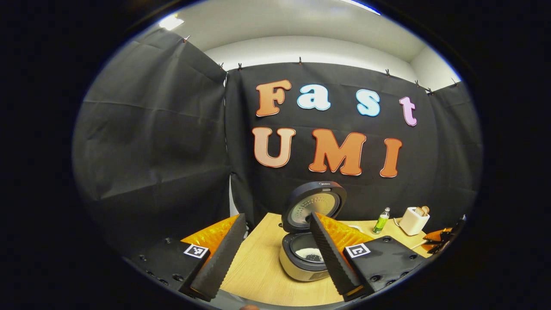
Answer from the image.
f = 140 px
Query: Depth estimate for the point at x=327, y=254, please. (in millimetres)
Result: 79 millimetres
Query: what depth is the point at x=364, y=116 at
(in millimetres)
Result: 732 millimetres
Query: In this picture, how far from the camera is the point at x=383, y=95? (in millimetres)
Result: 671 millimetres
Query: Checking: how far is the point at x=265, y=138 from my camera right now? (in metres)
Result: 0.954 metres
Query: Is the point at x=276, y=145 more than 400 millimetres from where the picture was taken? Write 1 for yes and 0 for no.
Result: 1
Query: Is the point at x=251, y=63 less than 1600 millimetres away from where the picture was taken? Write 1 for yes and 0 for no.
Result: 1
